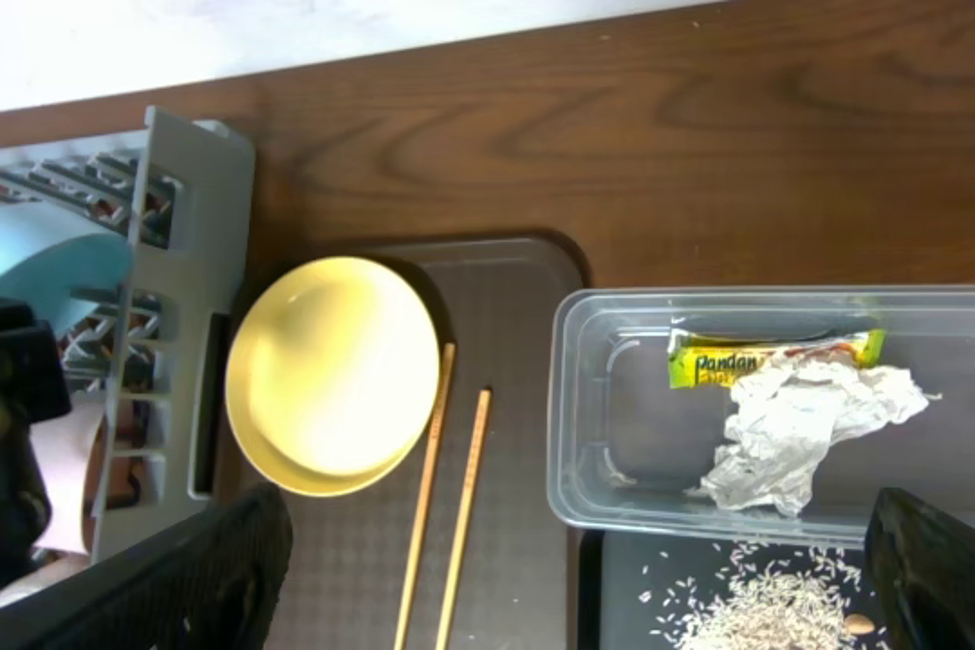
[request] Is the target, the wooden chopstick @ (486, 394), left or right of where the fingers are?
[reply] left
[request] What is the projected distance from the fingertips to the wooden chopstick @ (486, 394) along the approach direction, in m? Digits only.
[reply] 0.311
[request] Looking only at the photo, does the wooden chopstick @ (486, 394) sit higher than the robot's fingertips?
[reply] yes
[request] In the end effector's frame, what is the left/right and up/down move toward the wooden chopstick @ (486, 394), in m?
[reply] 0.066 to the left and 0.164 down
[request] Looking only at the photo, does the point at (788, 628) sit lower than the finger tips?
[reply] yes
